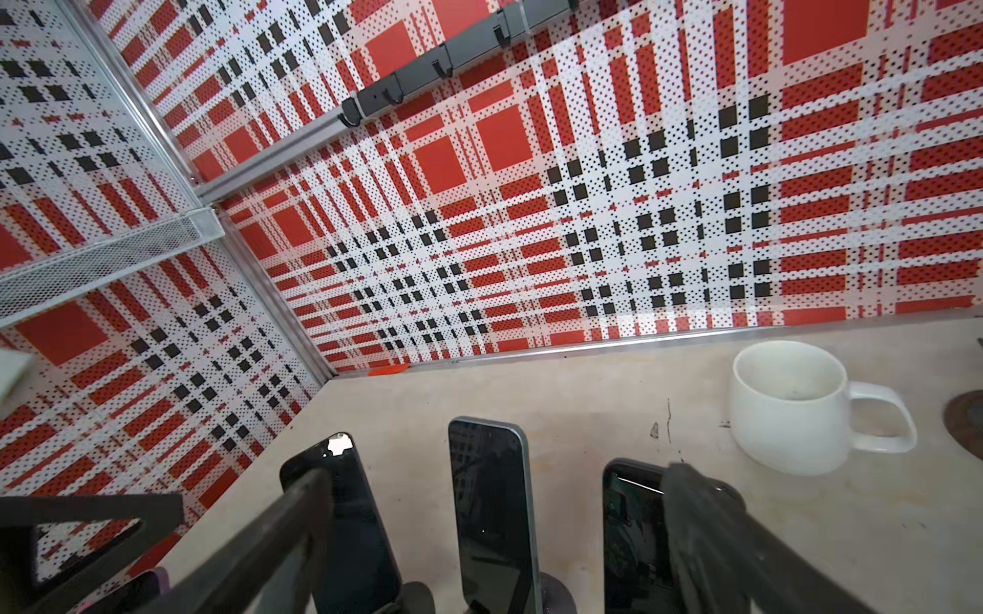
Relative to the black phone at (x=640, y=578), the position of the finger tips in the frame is higher.
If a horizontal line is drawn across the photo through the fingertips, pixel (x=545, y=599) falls below it.
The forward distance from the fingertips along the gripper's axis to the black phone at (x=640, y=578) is 4.4 centimeters.
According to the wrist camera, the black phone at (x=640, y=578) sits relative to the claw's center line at 13.1 centimeters down.
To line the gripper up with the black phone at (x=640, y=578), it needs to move 8.1 centimeters to the right.
